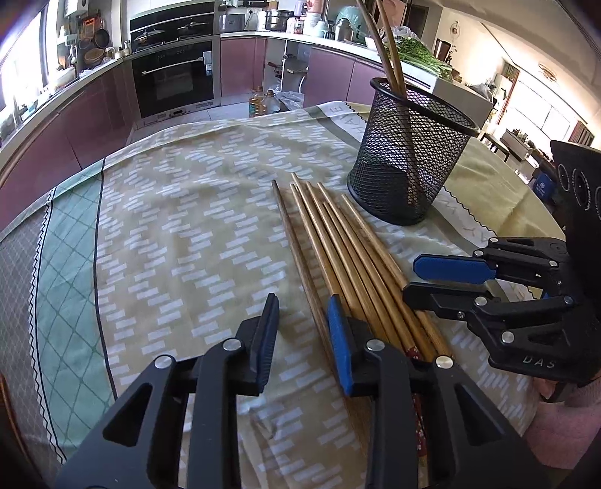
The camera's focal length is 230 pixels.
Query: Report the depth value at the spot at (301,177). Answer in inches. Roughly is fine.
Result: Close to 8 inches.
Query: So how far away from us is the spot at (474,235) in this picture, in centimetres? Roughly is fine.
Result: That's 19 centimetres.
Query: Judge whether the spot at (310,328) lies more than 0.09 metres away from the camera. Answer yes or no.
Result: Yes.
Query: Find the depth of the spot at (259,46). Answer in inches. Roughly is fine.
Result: The depth is 61 inches.
